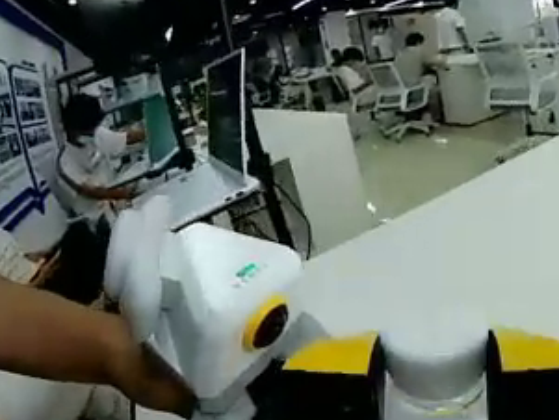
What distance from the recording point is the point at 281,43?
17.461 feet

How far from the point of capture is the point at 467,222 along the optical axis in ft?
2.160

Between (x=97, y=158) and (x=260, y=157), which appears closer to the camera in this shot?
(x=260, y=157)

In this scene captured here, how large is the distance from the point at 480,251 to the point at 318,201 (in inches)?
67.72

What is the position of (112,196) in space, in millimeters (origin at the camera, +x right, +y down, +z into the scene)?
(-941, -43, 2034)

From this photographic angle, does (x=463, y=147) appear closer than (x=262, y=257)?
No

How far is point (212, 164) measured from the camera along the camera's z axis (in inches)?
40.02

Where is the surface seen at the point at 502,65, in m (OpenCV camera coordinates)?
(1.739, -1.163, 2.619)

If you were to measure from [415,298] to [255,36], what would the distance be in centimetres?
559.0

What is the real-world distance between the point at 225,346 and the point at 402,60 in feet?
14.420

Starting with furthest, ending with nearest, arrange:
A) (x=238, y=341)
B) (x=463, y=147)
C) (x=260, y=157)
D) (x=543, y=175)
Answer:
(x=463, y=147)
(x=260, y=157)
(x=543, y=175)
(x=238, y=341)

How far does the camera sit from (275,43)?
5393 millimetres

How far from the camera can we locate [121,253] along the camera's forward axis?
0.494ft

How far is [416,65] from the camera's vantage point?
397.3 centimetres

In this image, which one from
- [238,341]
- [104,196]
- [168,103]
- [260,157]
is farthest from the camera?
[104,196]

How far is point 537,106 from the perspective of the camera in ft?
7.680

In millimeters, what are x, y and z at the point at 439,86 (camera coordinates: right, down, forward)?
(1700, -1352, 3861)

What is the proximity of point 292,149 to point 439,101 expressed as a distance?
2631 mm

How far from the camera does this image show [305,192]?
7.333 feet

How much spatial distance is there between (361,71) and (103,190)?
3565 millimetres

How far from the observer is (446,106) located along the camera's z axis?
383.0 centimetres

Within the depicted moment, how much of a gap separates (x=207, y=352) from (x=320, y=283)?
0.508 meters

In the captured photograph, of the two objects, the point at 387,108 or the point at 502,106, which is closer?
the point at 502,106
